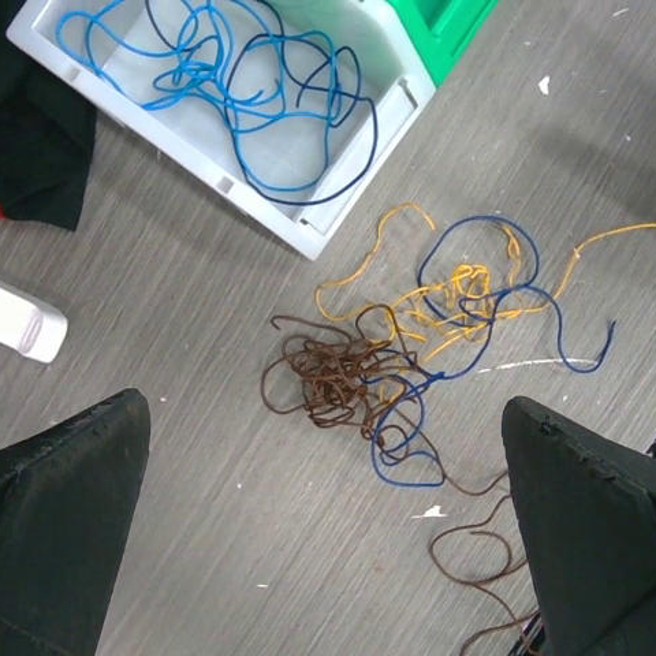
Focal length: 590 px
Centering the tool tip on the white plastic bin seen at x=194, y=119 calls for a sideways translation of 8.0 cm left.
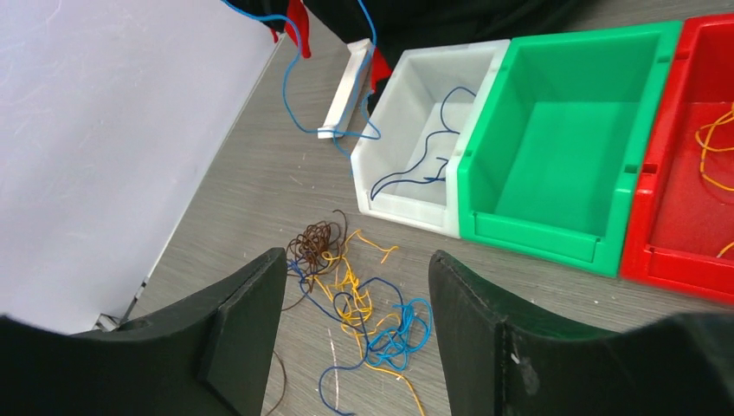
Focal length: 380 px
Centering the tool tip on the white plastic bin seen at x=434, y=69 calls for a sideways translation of 8.3 cm right.
